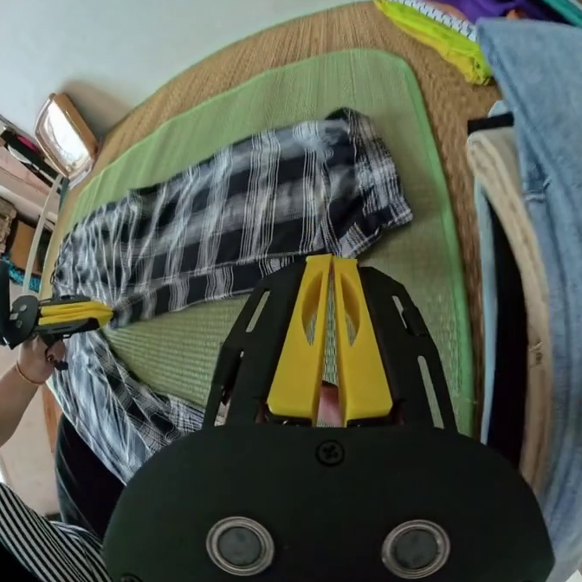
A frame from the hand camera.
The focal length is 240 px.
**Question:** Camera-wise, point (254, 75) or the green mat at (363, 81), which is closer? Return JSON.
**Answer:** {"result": "green mat at (363, 81)"}

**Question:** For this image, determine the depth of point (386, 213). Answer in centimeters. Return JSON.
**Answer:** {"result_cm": 16.1}

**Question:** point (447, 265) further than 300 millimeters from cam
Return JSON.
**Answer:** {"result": false}

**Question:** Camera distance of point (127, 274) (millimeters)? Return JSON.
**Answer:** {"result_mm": 323}

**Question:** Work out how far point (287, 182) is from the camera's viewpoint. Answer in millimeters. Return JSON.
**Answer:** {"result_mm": 218}

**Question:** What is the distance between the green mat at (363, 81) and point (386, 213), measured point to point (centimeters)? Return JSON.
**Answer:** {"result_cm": 19.3}

